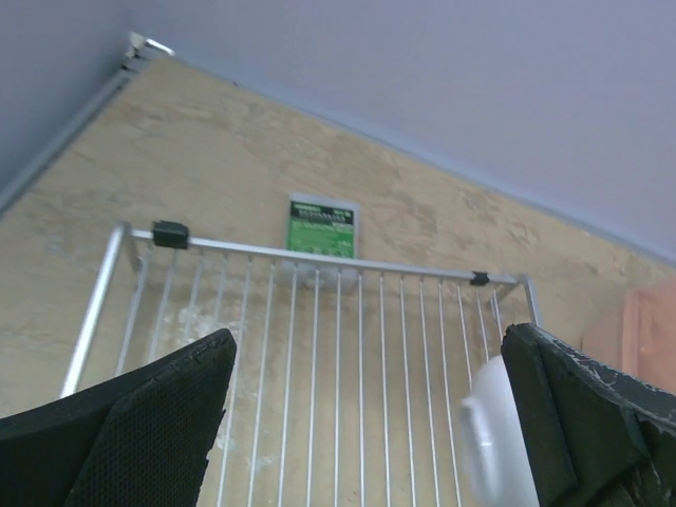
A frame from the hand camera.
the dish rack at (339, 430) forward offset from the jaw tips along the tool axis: 97 mm
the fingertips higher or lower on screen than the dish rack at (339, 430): Higher
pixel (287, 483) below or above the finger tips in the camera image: Below
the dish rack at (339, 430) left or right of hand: Left
